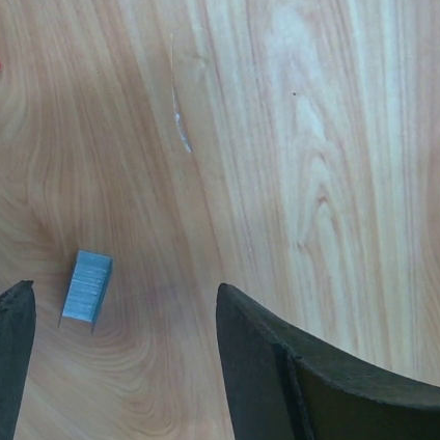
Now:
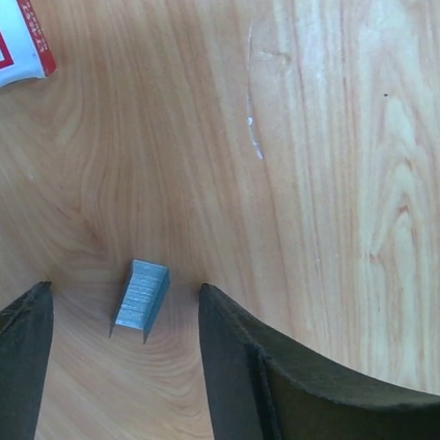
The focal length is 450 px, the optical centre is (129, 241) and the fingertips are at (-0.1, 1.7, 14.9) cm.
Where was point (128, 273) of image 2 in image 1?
[73, 264]
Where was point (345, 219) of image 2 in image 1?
[271, 209]
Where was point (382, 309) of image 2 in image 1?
[314, 298]
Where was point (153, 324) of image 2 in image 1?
[98, 315]
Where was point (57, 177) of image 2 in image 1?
[5, 170]
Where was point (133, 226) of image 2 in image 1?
[77, 218]
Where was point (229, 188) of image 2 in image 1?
[164, 180]
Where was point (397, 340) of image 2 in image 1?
[332, 329]
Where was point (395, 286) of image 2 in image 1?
[324, 275]
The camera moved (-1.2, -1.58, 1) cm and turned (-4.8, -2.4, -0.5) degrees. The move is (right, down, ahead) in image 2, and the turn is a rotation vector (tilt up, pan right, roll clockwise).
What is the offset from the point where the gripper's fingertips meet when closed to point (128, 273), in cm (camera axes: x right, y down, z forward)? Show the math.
Match in image 1: (73, 264)
Lens distortion: small
With the camera's turn undone = (73, 264) rotated by (4.8, 2.4, 0.5) degrees = (92, 226)
Parallax in y = 226 - 273 = -47 px
Pixels from centre = 226 - 241 = -15 px
Depth = (focal length × move down - pixels from centre × move ahead) / parallax = (450 × (-1.58) - (-15) × 1) / (-47) = (-711 - (-15)) / (-47) = -696 / (-47) = 14.8 cm
Right of the camera = (x - centre x) × depth / focal length = (128 - 129) × 14.8 / 450 = 0.0 cm
Down from the camera = (y - centre y) × depth / focal length = (273 - 241) × 14.8 / 450 = 1.1 cm
Offset = (right, down, depth) - fingertips = (0.0, 1.1, 14.8) - (-0.1, 1.7, 14.9) = (0.1, -0.6, -0.1) cm
Is that point where the fingertips would close? yes
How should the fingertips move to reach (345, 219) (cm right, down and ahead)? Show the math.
Match in image 1: (271, 209)
Lens distortion: small
With the camera's turn undone = (271, 209) rotated by (4.8, 2.4, 0.5) degrees = (294, 171)
Parallax in x = 294 - 345 = -51 px
Pixels from centre = 294 - 129 = 165 px
Depth = (focal length × move right - pixels from centre × move ahead) / parallax = (450 × (-1.2) - 165 × 1) / (-51) = (-540 - 165) / (-51) = -705 / (-51) = 13.8 cm
Right of the camera = (x - centre x) × depth / focal length = (345 - 129) × 13.8 / 450 = 6.6 cm
Down from the camera = (y - centre y) × depth / focal length = (219 - 241) × 13.8 / 450 = -0.7 cm
Offset = (right, down, depth) - fingertips = (6.6, -0.7, 13.8) - (-0.1, 1.7, 14.9) = (6.7, -2.4, -1.1) cm
Is that point where the fingertips would close? no
